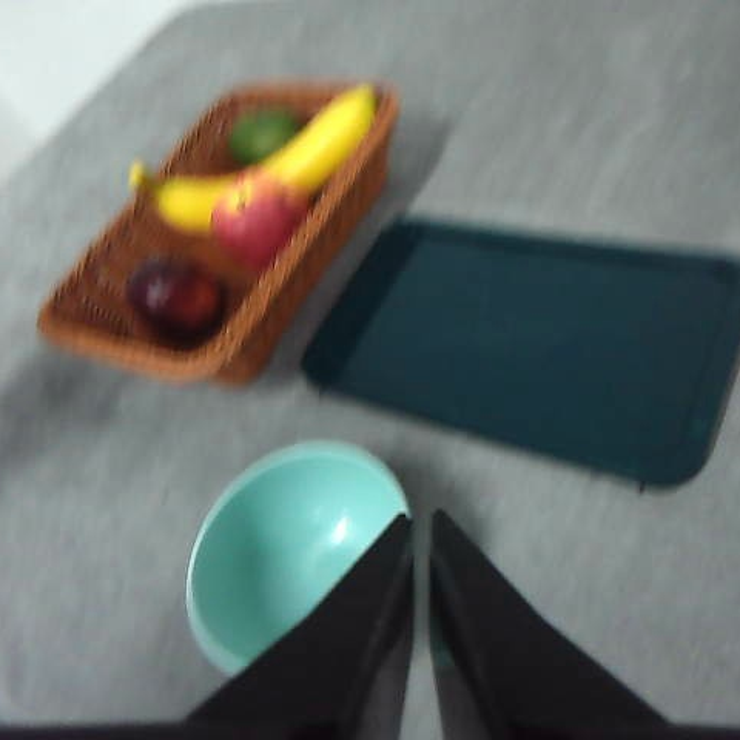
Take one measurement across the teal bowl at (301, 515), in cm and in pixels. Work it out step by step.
Actual span: about 12.5 cm
Edges: (191, 626), (366, 452)
Span in pixels = sqrt((366 - 191)^2 + (626 - 452)^2) = 247 px
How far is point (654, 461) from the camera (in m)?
0.367
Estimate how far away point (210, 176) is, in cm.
59.9
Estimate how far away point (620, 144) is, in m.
0.513
